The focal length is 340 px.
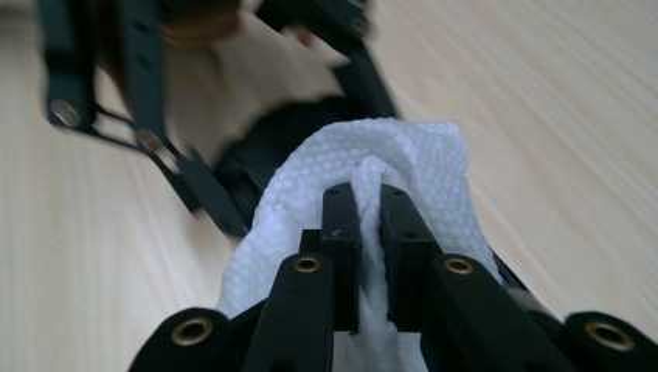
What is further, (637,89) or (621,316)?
(637,89)

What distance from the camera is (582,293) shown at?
0.140 metres

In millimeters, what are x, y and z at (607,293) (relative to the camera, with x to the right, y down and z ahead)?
(117, 45, 141)

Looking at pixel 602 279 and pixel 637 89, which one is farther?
pixel 637 89

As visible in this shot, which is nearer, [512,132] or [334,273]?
[334,273]

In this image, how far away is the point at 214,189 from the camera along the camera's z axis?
0.113m

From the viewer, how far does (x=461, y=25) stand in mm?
228

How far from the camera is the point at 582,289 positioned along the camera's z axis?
5.56 inches

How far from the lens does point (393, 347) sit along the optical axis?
3.05 inches

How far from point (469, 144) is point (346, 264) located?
13.3 cm

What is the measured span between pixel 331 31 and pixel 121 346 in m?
0.142

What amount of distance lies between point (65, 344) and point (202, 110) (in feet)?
0.387

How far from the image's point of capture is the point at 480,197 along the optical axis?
6.35 inches

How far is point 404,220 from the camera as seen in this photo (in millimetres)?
77

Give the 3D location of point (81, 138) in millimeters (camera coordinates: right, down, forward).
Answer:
(-124, -24, 168)

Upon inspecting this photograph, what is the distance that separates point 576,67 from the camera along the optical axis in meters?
0.212

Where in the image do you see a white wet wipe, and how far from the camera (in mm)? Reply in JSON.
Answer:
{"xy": [412, 155], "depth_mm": 92}

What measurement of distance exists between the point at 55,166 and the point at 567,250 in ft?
0.789
